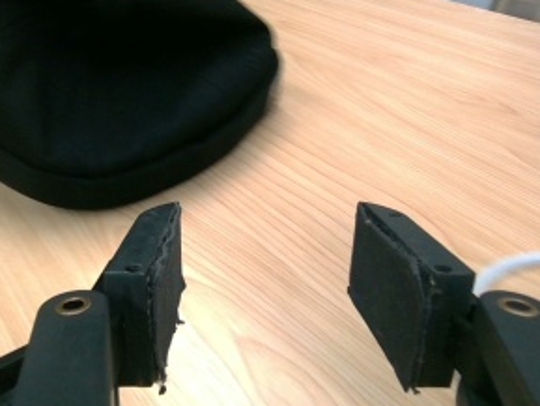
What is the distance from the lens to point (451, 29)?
0.432 metres

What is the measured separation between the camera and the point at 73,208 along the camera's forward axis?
23.6 centimetres

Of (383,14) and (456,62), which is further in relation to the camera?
(383,14)

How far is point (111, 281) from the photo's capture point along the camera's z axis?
69mm

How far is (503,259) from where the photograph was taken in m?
0.221

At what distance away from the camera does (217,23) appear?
0.266 metres

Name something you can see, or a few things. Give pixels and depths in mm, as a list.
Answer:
- cap (90, 75): 249 mm

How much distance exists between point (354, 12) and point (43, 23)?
1.115 feet

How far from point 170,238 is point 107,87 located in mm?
201

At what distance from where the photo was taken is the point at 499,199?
254 mm

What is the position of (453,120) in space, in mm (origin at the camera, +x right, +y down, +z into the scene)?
(133, -60, 312)

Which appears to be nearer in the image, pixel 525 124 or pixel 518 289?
pixel 518 289

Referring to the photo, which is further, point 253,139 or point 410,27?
point 410,27

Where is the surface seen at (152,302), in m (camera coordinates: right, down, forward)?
(-0.021, 0.018, 0.071)

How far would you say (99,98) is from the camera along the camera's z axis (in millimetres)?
246

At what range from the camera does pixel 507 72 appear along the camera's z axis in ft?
1.206

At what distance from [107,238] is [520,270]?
0.220 m
